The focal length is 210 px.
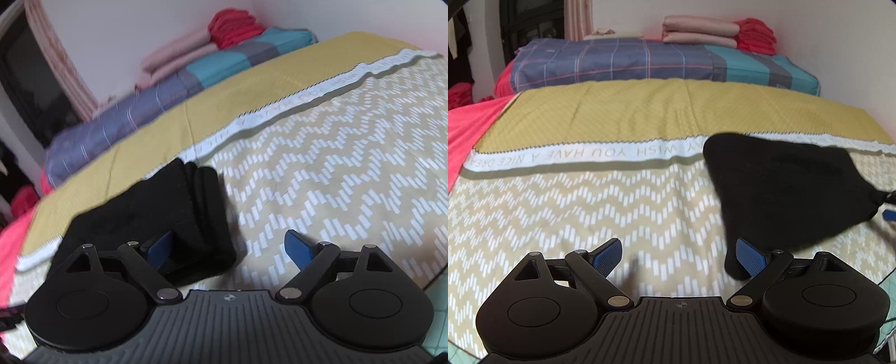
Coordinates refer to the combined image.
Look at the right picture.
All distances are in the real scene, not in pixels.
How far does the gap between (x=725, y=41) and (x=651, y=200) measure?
1343 millimetres

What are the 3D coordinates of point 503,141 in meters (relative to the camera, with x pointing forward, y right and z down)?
(0.304, -0.358, -0.099)

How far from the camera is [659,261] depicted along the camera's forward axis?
0.621 feet

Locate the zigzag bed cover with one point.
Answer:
[588, 213]

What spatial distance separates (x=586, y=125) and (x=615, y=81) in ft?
0.655

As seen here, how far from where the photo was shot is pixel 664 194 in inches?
10.08

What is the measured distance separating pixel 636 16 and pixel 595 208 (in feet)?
5.036

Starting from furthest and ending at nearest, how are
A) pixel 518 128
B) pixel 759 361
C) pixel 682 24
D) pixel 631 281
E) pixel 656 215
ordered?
pixel 682 24
pixel 518 128
pixel 656 215
pixel 631 281
pixel 759 361

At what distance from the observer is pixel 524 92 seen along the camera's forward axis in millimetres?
418

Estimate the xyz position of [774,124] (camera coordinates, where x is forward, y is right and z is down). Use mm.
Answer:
(407, 205, -144)

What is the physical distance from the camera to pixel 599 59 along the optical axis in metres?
0.773

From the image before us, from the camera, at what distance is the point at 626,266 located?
0.598 feet

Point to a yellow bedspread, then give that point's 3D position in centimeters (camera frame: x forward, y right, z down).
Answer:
(630, 112), at (38.7, -9.8, -15.4)

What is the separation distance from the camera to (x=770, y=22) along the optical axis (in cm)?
116.9

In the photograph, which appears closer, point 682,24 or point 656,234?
point 656,234

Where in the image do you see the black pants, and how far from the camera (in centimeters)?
[784, 190], 19.7 centimeters

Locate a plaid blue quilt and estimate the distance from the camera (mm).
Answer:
(616, 64), 786 mm

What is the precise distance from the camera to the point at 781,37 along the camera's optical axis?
3.909 ft

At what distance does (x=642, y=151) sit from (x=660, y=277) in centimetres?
20.4

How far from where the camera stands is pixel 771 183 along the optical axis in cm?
20.2
